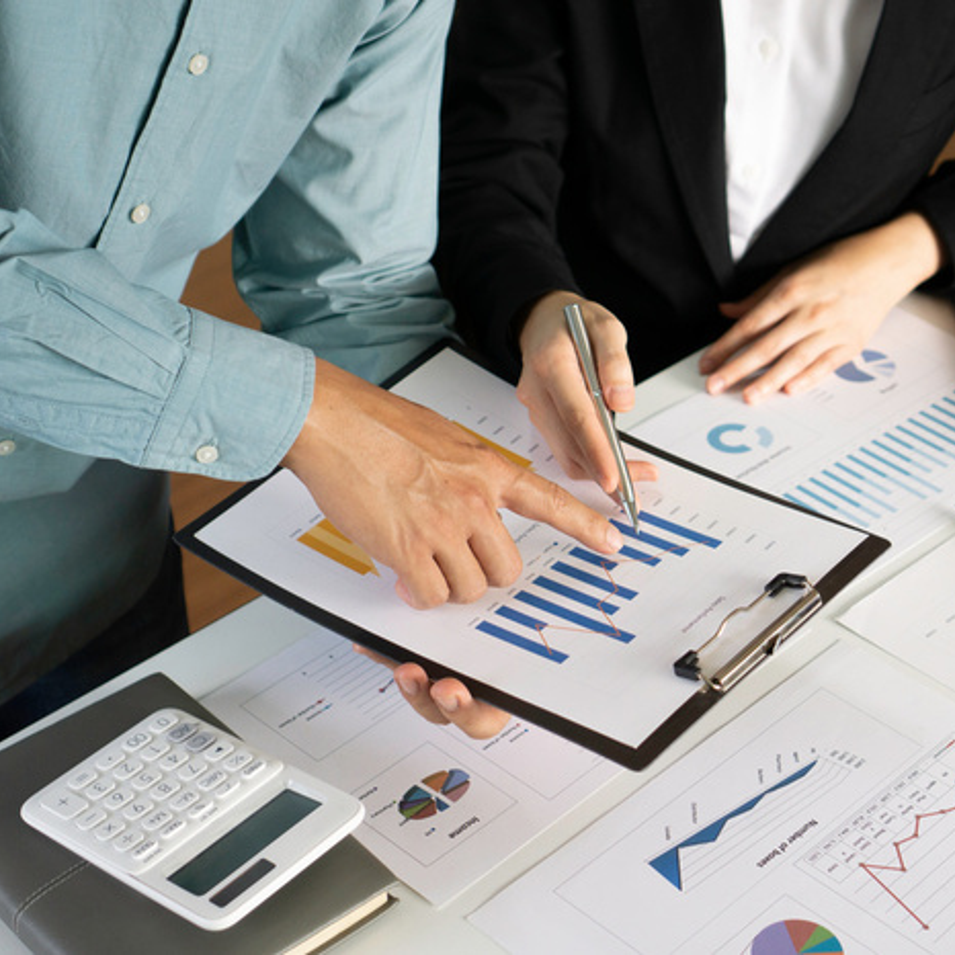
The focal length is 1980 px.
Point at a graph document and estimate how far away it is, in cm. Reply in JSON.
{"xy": [564, 585], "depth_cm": 104.2}
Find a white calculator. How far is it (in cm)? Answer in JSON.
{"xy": [193, 816], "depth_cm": 93.2}
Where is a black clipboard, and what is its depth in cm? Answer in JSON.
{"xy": [685, 662], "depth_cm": 97.4}
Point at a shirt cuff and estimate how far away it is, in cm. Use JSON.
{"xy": [232, 404], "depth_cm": 98.4}
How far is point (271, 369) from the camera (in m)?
0.99
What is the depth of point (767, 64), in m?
1.36
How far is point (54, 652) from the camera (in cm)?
121.5
